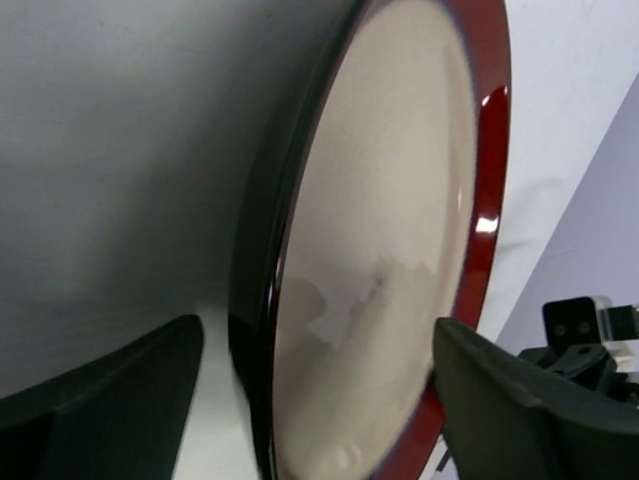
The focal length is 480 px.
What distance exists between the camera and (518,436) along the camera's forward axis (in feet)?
0.258

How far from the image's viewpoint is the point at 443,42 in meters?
0.187

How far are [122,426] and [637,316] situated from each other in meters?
0.331

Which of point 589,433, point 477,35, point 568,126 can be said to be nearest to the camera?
point 589,433

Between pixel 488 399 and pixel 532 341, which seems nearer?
pixel 488 399

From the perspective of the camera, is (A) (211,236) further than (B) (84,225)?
Yes

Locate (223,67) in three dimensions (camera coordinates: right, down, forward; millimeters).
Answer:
(-24, -42, 122)

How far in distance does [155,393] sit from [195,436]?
0.085 m

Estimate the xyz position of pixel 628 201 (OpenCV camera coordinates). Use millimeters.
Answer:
(358, -45, 545)

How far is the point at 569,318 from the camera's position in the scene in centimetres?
32.6

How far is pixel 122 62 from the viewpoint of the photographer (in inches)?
4.05

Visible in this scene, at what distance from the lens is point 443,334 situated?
5.26 inches

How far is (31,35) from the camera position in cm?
8.9

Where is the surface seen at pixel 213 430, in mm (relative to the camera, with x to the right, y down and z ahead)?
(-43, 78, 193)

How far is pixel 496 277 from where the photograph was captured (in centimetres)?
43.1

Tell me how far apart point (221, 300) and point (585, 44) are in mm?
304

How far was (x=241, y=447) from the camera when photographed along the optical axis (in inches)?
8.58

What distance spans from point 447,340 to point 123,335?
9.0 cm

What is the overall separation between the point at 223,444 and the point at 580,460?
0.573 feet

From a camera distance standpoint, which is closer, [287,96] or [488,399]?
[488,399]

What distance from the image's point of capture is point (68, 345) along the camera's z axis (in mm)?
123

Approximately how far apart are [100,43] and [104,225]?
0.133 ft

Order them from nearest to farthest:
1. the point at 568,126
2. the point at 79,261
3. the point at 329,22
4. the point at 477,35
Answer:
the point at 79,261 → the point at 329,22 → the point at 477,35 → the point at 568,126
